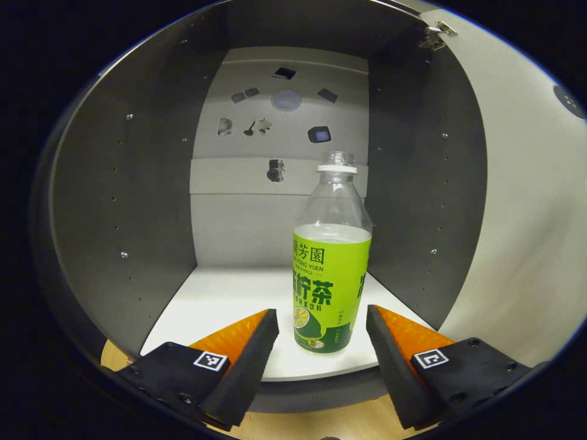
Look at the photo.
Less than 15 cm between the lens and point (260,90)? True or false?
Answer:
False.
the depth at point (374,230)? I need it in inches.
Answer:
Around 13.5 in.
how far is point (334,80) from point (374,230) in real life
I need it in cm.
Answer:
Around 40.3 cm.
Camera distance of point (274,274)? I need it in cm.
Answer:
Around 36.0 cm.
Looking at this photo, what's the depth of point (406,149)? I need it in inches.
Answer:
Around 9.5 in.
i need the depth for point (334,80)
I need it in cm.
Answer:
Around 34.0 cm.
